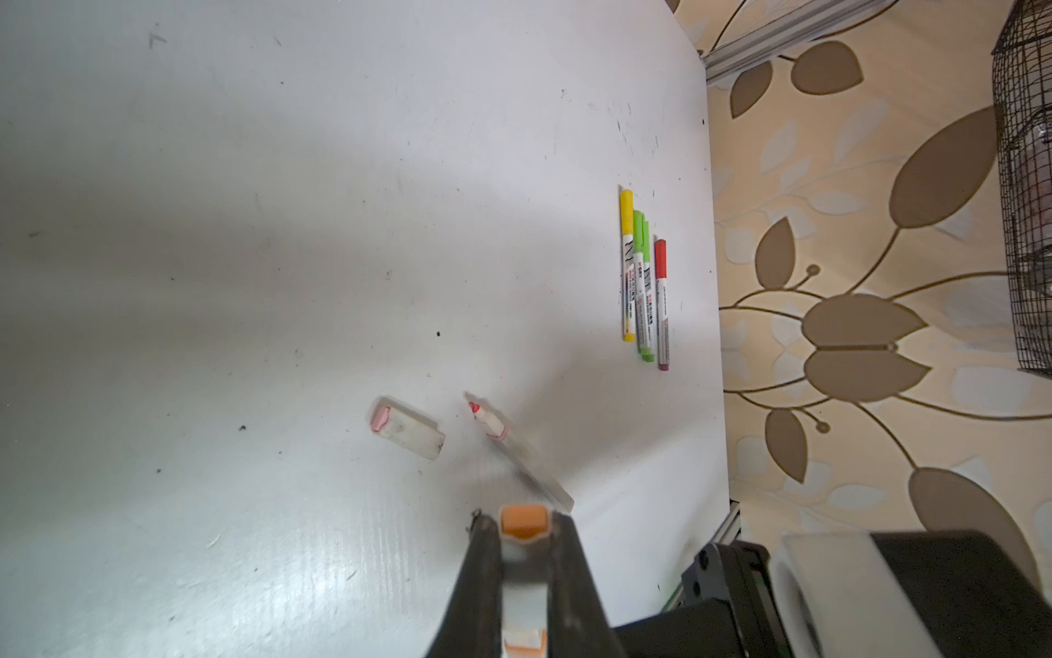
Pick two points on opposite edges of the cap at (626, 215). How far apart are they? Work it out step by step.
Real size ~ 4.3 cm
Opposite edges: (626, 189), (627, 234)
Size in pixels = sqrt((627 - 626)**2 + (234 - 189)**2) = 45 px
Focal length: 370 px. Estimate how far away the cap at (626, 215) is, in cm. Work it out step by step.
Depth = focal length * real size / size in pixels = 370 * 4.3 / 45 = 35.4 cm
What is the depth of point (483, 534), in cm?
8.4
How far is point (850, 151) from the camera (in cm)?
55.0
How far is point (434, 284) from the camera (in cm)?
20.6
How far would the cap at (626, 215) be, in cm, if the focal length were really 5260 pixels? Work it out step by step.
Depth = focal length * real size / size in pixels = 5260 * 4.3 / 45 = 502.6 cm
